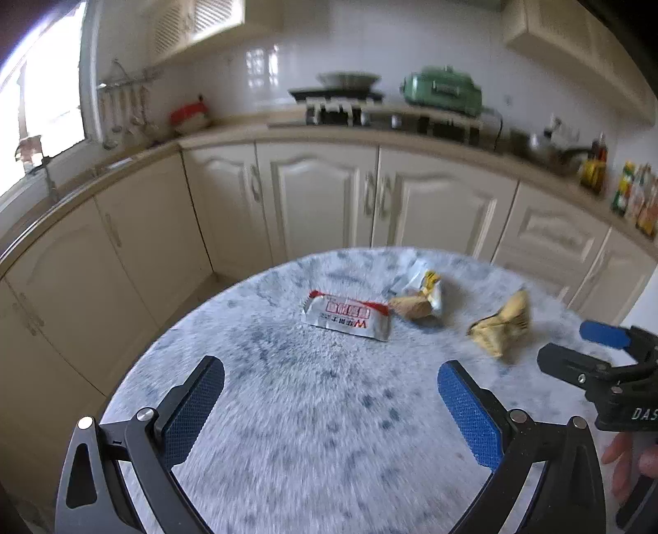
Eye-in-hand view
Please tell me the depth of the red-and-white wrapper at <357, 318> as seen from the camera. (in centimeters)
About 25.1 cm from the camera.
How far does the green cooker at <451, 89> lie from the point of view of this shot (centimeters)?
Looks like 54.4 cm.
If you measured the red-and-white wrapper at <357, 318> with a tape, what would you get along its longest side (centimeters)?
Maybe 8.7 cm.
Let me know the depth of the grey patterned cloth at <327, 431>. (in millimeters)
The grey patterned cloth at <327, 431> sits about 167 mm away.
